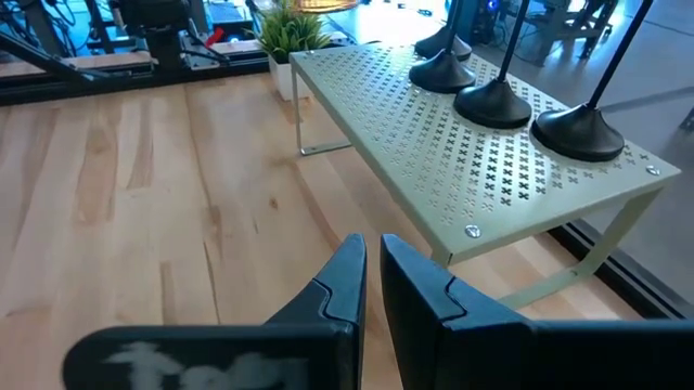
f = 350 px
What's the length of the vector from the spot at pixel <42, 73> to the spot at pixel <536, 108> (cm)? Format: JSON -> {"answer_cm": 76.7}
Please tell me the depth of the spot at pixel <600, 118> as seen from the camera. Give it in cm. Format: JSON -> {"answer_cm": 27.5}
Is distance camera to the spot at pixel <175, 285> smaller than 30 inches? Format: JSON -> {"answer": true}
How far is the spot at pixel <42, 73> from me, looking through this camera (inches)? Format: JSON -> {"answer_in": 23.8}
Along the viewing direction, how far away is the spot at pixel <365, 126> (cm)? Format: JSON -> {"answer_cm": 29.9}
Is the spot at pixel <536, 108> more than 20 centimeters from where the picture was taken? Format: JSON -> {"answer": true}
